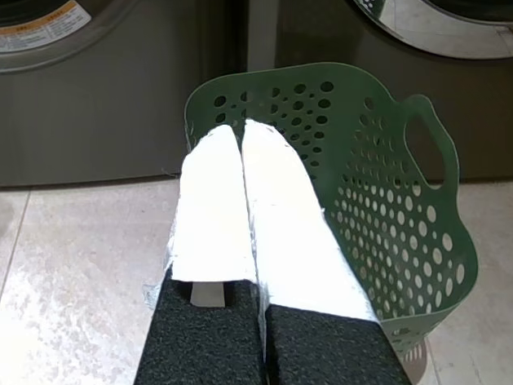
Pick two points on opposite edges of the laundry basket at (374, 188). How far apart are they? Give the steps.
Real span ≈ 38.8 cm
Edge pixels: (259, 72), (472, 286)
Apparent span = √((472 - 259)² + (286 - 72)²) = 302 px
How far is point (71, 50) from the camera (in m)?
0.789
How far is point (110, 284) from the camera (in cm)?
88.1
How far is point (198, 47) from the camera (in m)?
0.824
